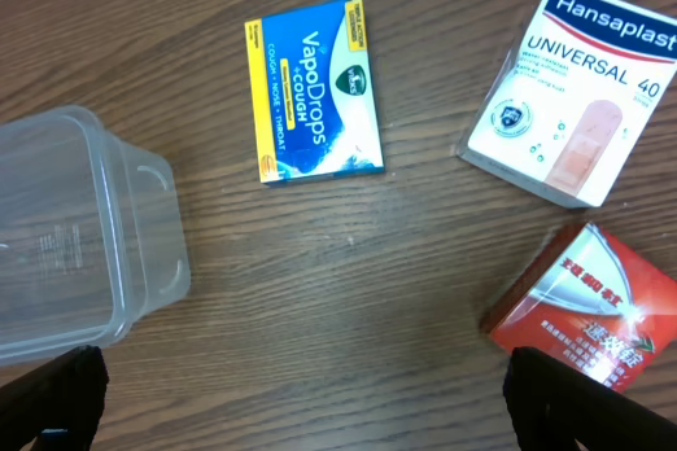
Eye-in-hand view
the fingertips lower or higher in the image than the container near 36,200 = Lower.
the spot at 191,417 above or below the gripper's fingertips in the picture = Below.
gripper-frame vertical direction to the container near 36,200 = Down.
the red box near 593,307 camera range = 22.9 centimeters.
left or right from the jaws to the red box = Right.
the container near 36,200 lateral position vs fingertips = 22.0 centimeters to the left.
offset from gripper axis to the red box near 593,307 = 16.0 centimeters to the right, 7.0 centimeters down.
